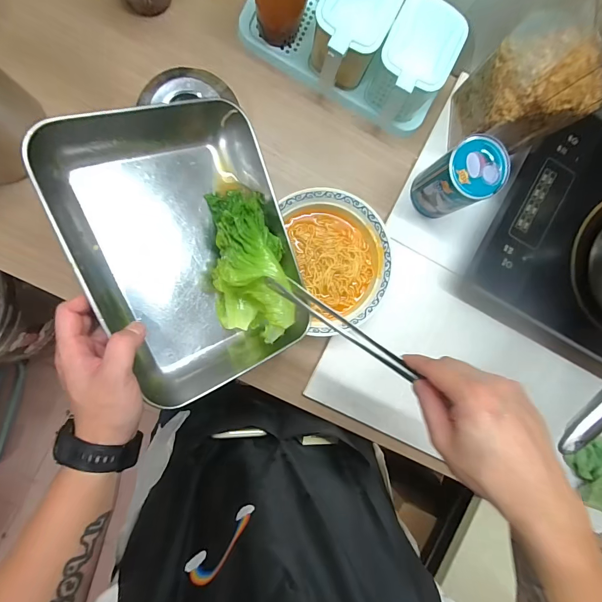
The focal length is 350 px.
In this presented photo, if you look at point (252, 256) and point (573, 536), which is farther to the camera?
point (252, 256)

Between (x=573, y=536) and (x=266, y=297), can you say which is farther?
(x=266, y=297)

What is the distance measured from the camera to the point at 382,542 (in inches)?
12.00

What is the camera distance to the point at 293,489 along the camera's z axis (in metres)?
0.331

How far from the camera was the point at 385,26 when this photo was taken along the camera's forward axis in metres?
0.436

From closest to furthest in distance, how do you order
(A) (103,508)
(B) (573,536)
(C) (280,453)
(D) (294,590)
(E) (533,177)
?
(D) (294,590) < (B) (573,536) < (A) (103,508) < (C) (280,453) < (E) (533,177)

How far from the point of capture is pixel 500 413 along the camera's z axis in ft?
0.821

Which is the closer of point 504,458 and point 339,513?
point 504,458

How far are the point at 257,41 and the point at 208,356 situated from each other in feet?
1.455

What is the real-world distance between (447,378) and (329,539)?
0.161m

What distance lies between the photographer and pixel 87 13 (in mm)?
501

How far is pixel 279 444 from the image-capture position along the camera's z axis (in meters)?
0.424

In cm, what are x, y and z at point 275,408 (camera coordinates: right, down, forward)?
(-4.4, 18.8, 60.7)

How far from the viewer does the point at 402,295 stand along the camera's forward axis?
0.546m

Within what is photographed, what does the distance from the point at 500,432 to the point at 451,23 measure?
469mm

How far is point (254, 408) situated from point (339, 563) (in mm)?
368

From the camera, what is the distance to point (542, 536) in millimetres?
239

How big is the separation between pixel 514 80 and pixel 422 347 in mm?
350

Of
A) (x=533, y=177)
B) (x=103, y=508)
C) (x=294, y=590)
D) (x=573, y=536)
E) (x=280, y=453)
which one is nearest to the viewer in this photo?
(x=294, y=590)

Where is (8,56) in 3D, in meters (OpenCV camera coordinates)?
(-0.380, -0.316, 0.470)

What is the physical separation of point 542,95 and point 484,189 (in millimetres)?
111

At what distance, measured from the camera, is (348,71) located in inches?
19.27

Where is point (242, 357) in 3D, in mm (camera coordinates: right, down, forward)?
(-69, 67, 412)
